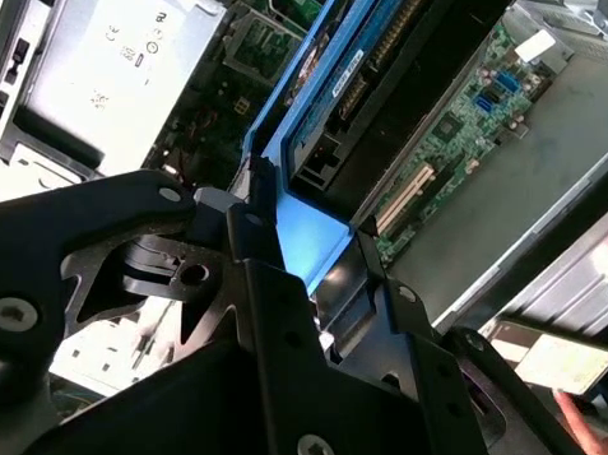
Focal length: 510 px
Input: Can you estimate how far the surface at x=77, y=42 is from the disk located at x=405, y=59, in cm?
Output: Around 22.2 cm.
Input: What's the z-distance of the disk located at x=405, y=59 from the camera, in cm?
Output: Around 13.5 cm.
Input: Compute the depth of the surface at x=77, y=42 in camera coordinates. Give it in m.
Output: Around 0.281 m.
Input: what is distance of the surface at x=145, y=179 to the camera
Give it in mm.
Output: Around 106 mm.
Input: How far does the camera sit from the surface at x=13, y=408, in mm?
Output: Around 63 mm.
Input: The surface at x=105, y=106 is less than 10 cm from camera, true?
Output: No.
